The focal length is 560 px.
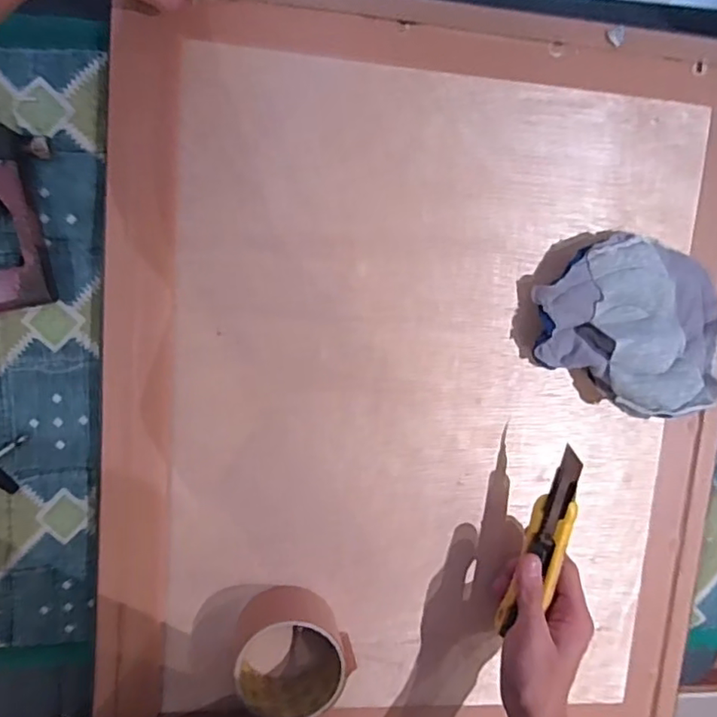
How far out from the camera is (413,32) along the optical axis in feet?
1.391

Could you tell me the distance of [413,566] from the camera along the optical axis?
18.48 inches

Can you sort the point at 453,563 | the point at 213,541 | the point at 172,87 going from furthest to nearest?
the point at 453,563
the point at 213,541
the point at 172,87

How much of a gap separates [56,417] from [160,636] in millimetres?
191

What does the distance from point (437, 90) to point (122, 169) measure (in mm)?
234

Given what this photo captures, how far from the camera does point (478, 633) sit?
1.608 ft

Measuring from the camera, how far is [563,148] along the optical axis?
0.451m

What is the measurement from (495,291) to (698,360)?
0.169 m

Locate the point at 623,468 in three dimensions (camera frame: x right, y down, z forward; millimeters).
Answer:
(224, 94, 501)

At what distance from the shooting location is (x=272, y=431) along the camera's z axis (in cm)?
43.8

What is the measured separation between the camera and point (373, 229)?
1.403 feet

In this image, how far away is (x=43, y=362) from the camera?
1.318 feet

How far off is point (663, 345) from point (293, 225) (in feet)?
0.964

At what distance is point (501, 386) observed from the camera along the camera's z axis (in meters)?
0.462

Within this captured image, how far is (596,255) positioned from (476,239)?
3.46 inches

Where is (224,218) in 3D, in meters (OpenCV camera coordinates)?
(-0.098, -0.102, 0.405)

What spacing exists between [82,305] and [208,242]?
0.346 feet

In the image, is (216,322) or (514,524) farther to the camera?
(514,524)

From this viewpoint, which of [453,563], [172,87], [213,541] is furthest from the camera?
[453,563]

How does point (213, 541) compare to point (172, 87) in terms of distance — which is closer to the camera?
point (172, 87)

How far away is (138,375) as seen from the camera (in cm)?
40.3

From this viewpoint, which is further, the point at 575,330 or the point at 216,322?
the point at 575,330

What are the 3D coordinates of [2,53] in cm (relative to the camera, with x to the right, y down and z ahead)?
(-24.4, -20.9, 37.1)
